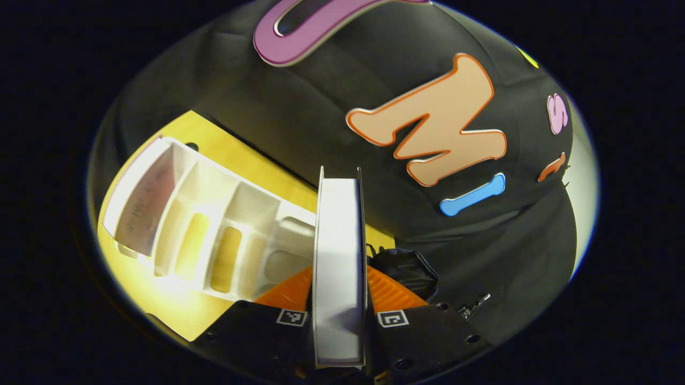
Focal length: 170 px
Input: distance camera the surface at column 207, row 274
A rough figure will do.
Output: 24 centimetres
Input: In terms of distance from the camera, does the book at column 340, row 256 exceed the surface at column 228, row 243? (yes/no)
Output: no
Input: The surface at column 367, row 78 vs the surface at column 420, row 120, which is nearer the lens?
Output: the surface at column 367, row 78
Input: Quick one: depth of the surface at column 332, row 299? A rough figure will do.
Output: 9 centimetres
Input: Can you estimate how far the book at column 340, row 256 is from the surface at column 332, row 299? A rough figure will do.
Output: 3 centimetres
